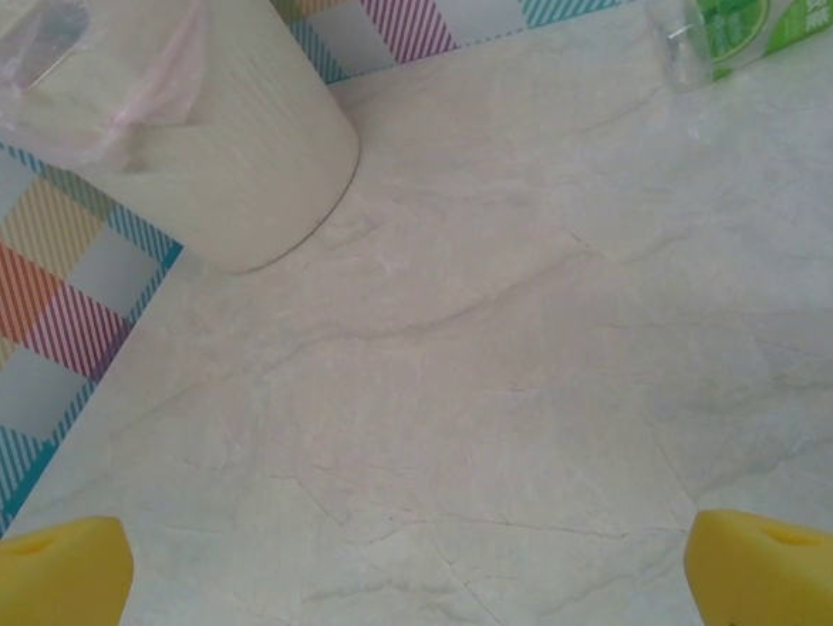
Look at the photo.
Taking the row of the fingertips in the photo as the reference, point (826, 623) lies below it.
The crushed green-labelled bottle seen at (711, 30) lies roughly 39.1cm from the fingertips.
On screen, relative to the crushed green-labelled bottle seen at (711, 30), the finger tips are lower.
